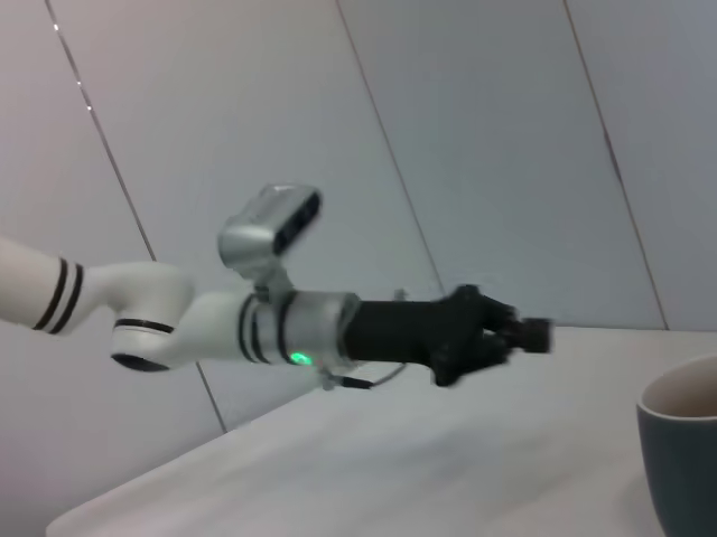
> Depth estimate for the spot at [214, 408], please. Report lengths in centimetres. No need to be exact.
89 cm
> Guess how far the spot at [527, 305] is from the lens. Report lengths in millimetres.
860 mm
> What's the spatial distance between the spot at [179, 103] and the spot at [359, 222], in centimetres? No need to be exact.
29 cm
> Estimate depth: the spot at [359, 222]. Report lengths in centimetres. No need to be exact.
98 cm
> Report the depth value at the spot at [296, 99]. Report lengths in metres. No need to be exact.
0.94 m
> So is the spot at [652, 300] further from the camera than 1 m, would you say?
nope
